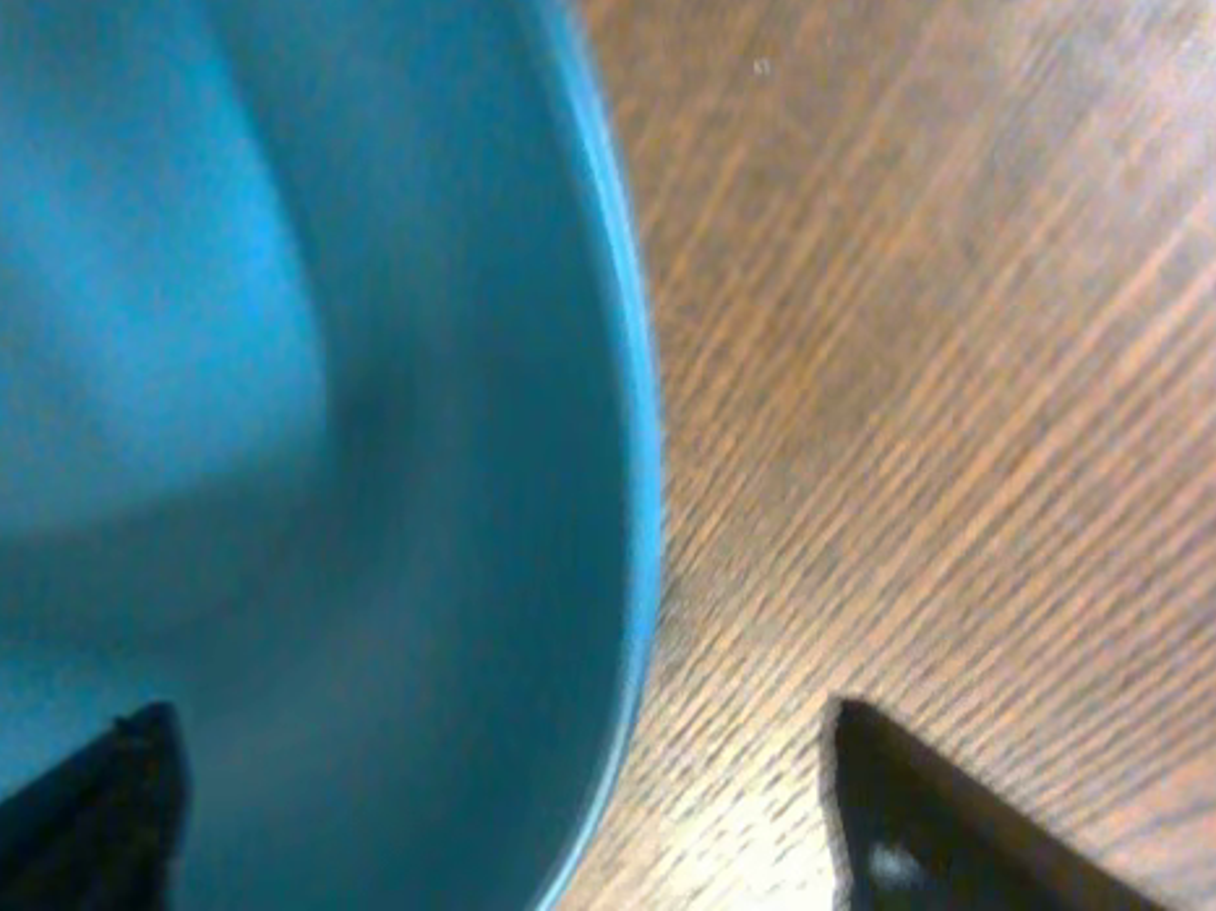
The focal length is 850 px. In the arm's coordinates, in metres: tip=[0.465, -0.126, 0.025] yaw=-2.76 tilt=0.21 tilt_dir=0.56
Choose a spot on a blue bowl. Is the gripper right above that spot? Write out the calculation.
Blue bowl: at (160, 364)
Spot straight below the gripper: (519, 623)
Error right in the image ≈ -0.050 m
Error up in the image ≈ 0.032 m
Image right, in the arm's axes = (cos(yaw), sin(yaw)) = (cos(-2.76), sin(-2.76)) = (-0.928, -0.372)
Image up, in the arm's axes = (-sin(yaw), cos(yaw)) = (0.372, -0.928)
Move = error right · image right + error up · image up = -0.050 · (-0.928, -0.372) + 0.032 · (0.372, -0.928) = (0.058, -0.011) m
Target = tip + move = (0.465, -0.126) + (0.058, -0.011) = (0.523, -0.137) m
Length of the move = √(0.058² + (-0.011)²) = 0.059 m
Lined up (within 0.02 m)? 0.059 ≥ 0.02, so no
